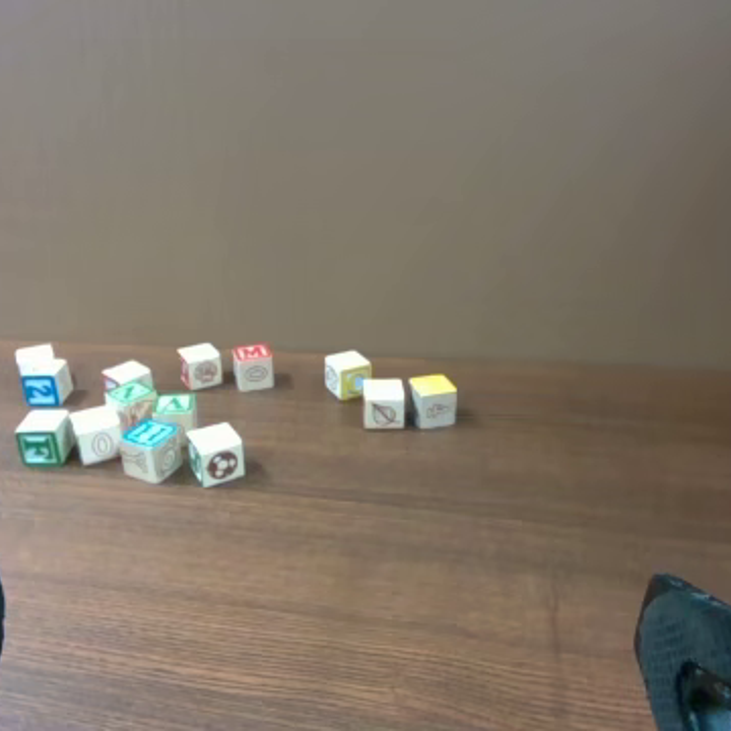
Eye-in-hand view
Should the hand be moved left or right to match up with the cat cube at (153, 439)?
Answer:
left
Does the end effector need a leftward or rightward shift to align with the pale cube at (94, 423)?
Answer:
left
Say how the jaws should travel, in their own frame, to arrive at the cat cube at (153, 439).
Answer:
left 11.5 cm, down 16.1 cm, forward 31.3 cm
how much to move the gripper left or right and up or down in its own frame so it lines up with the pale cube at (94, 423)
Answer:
left 16.3 cm, down 16.1 cm
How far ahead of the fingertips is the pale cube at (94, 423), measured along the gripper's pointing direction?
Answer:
33.5 cm
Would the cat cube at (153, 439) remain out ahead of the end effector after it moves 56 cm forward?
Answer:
nope
